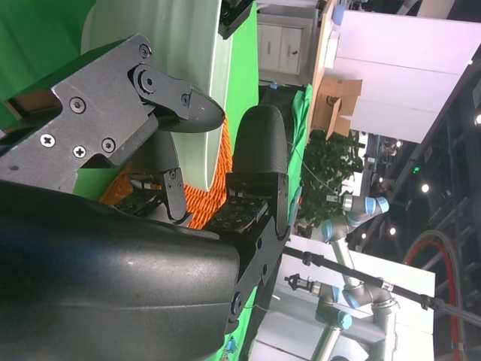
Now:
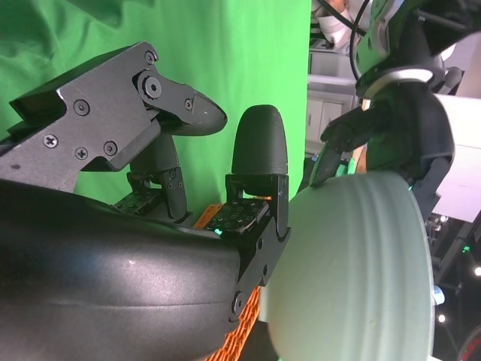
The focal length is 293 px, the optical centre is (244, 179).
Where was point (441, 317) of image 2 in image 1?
[392, 230]
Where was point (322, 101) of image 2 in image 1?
[281, 26]
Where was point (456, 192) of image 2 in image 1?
[409, 115]
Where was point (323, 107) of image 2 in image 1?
[282, 32]
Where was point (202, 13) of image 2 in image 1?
out of view
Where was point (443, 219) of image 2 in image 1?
[398, 145]
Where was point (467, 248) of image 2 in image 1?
[417, 169]
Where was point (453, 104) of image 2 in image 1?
[410, 25]
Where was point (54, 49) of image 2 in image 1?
out of view
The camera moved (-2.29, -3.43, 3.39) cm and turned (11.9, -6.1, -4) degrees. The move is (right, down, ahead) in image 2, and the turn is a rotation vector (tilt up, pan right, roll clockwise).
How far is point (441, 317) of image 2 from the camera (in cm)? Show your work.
Match in image 1: (392, 230)
Lens distortion: small
Without the rotation = (392, 230) rotated by (-11.9, 6.1, 4) degrees = (439, 315)
Parallax in x = 439 − 441 = -2 px, too small to triangulate
Depth ≈ 450.4 cm
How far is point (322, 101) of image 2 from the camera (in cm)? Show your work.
Match in image 1: (281, 26)
Lens distortion: small
Without the rotation = (281, 26) rotated by (-11.9, 6.1, 4) degrees = (317, 98)
Parallax in x = 317 − 322 = -5 px, too small to triangulate
Depth ≈ 208.7 cm
